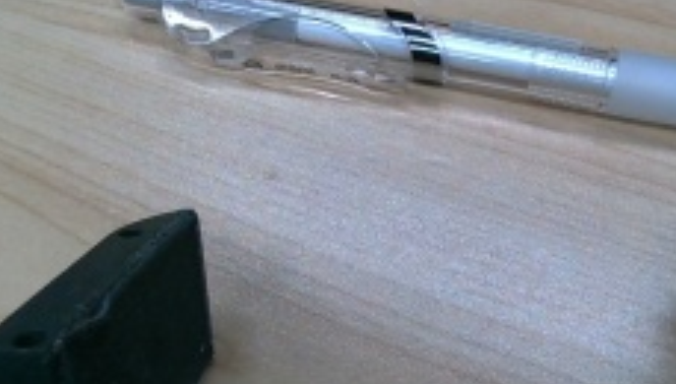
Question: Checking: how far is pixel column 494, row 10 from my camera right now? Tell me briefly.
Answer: Pixel column 494, row 10 sits 0.130 metres from the camera.

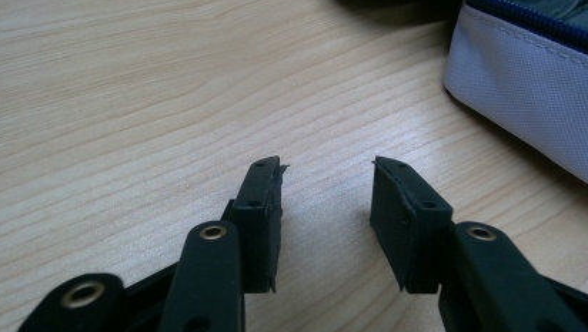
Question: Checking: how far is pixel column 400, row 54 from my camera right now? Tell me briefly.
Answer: Pixel column 400, row 54 sits 0.156 metres from the camera.

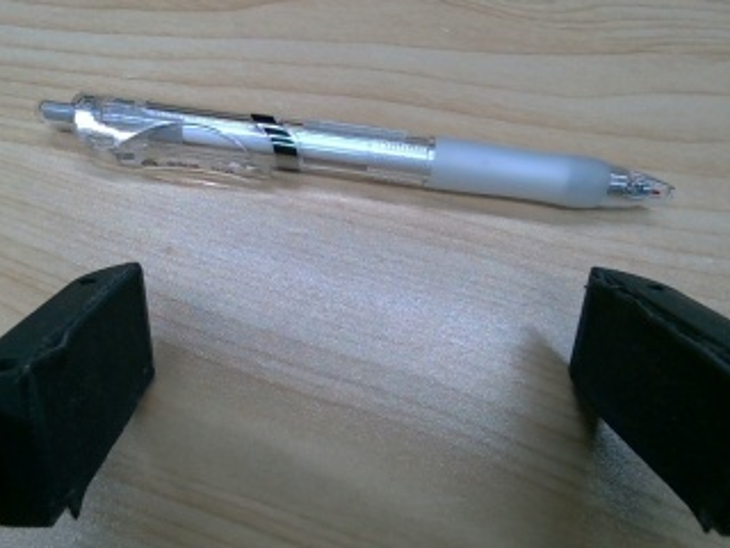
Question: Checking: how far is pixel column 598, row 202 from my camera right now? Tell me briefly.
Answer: Pixel column 598, row 202 sits 0.115 metres from the camera.

